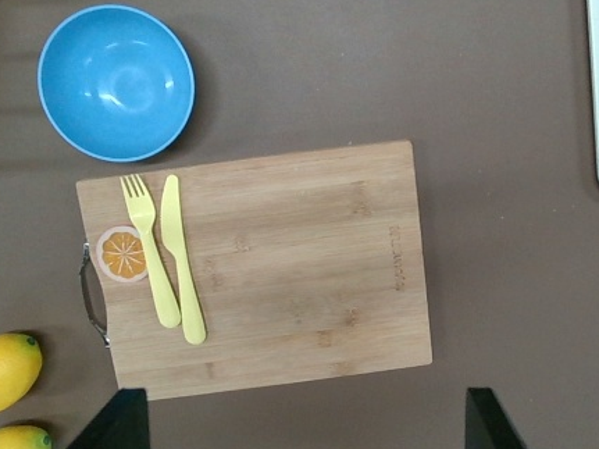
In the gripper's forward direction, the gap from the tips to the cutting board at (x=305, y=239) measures 15 in.
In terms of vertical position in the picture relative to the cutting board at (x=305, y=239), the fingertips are further down.
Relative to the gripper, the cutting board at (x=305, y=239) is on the left.
